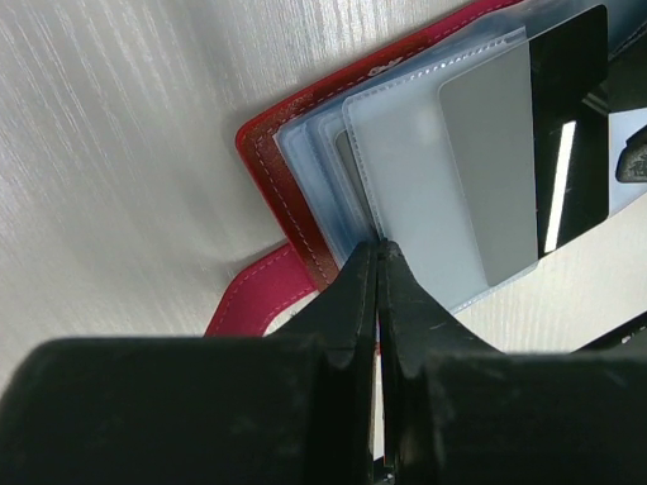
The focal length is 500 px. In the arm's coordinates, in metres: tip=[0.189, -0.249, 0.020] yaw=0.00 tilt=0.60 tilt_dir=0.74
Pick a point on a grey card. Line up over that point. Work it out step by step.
Grey card: pixel (488, 100)
Spot straight below the gripper: (362, 236)
Gap right in the picture ~ 0.031 m
Gap up in the picture ~ 0.045 m
Picture right, in the arm's axes = (cos(yaw), sin(yaw)) = (cos(0.00), sin(0.00)) = (1.000, 0.000)
Picture up, in the arm's axes = (-sin(yaw), cos(yaw)) = (0.000, 1.000)
Move = gap right * picture right + gap up * picture up = 0.031 * (1.000, 0.000) + 0.045 * (0.000, 1.000) = (0.031, 0.045) m
Goal = tip + move = (0.189, -0.249) + (0.031, 0.045) = (0.220, -0.204) m
Length of the move = sqrt(0.031**2 + 0.045**2) = 0.055 m
Lined up to begin with (within 0.02 m)? 0.055 >= 0.02, so no
